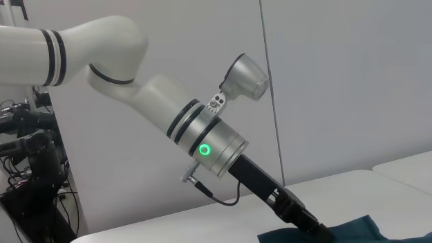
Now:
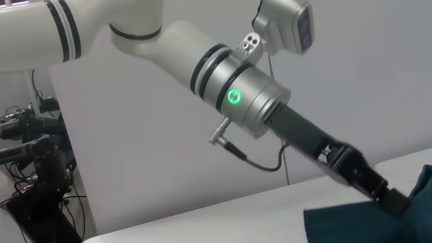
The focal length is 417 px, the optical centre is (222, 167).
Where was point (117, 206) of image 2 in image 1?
[108, 204]
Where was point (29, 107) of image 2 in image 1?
[25, 101]
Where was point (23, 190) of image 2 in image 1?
[17, 185]
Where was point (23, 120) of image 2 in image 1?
[18, 115]
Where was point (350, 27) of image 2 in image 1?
[348, 26]
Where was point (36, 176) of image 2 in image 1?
[30, 171]
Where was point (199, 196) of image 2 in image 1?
[192, 196]
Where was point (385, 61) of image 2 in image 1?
[383, 62]
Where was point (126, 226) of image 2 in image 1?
[118, 224]
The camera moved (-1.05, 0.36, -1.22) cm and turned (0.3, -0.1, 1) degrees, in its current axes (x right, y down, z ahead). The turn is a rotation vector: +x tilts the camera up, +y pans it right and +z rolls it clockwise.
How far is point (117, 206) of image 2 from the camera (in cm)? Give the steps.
In image 1: (108, 204)
Lens distortion: small
Without the rotation = (108, 204) rotated by (-0.3, 0.1, -1) degrees = (109, 208)
Disparity in x = 109 - 117 = -8 px, too small to triangulate
Estimated depth ~ 83.3 cm
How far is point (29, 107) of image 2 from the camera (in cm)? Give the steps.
In image 1: (25, 101)
Lens distortion: small
Without the rotation = (25, 101) rotated by (-0.3, 0.1, -1) degrees = (25, 107)
Disparity in x = 25 - 29 = -4 px, too small to triangulate
Estimated depth ~ 167.5 cm
